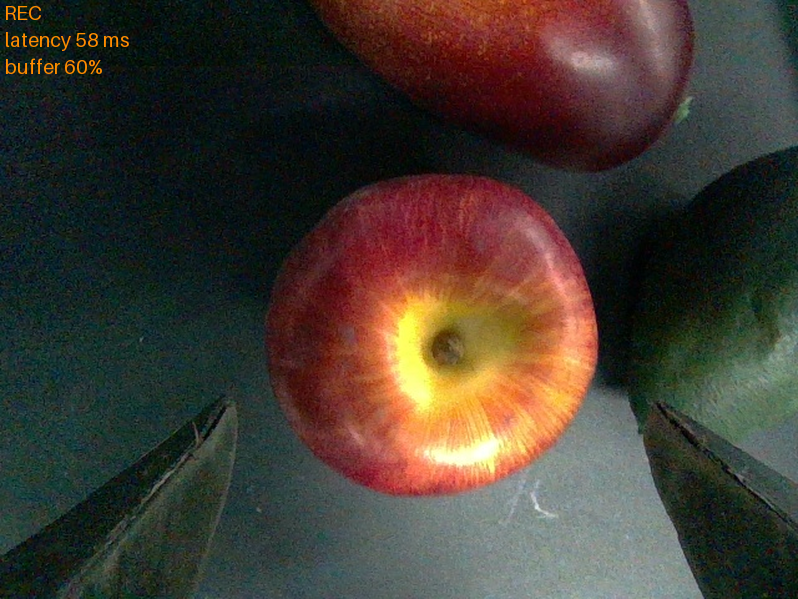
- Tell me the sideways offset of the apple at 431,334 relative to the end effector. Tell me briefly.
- My estimate is 0.001 meters to the left.
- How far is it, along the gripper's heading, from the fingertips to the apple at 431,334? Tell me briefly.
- Close to 0.010 meters.
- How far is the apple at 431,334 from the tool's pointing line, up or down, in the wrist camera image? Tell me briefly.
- Around 0.013 meters up, I think.
